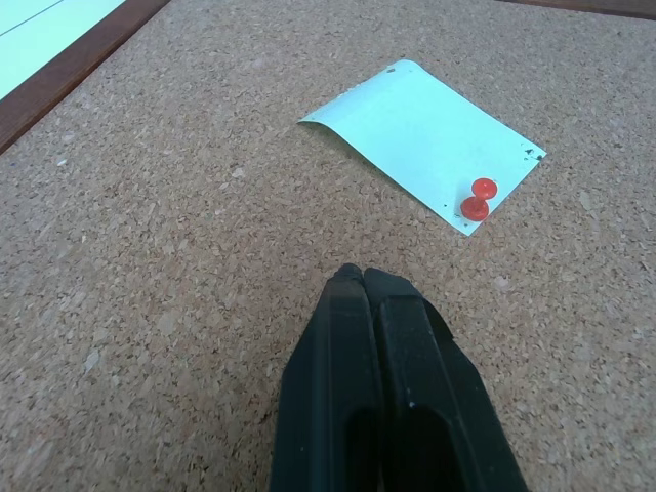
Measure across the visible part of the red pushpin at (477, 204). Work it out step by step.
Physical span ≈ 1.3 cm
Opposite edges: (469, 218), (491, 180)
Apparent span = sqrt((491 - 469)^2 + (218 - 180)^2) = 44 px
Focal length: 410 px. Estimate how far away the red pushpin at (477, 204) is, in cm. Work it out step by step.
Distance = focal length * physical span / apparent span = 410 * 1.3 / 44 = 12.1 cm
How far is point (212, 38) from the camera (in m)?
0.179
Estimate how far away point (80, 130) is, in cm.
14.0
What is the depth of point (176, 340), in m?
0.097
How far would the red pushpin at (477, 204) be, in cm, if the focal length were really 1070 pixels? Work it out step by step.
Distance = focal length * physical span / apparent span = 1070 * 1.3 / 44 = 31.6 cm
